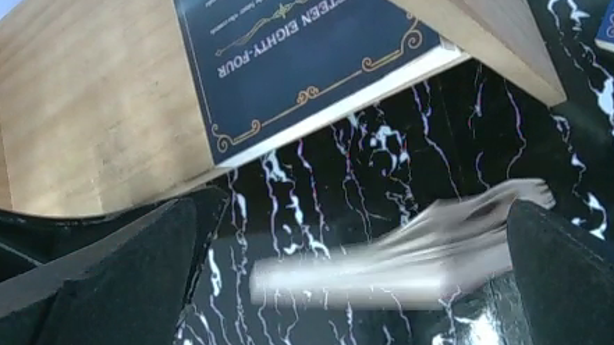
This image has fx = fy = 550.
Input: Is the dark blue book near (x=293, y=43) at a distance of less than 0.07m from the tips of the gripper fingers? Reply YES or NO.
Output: NO
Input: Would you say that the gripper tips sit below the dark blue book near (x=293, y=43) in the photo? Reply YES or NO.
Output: YES
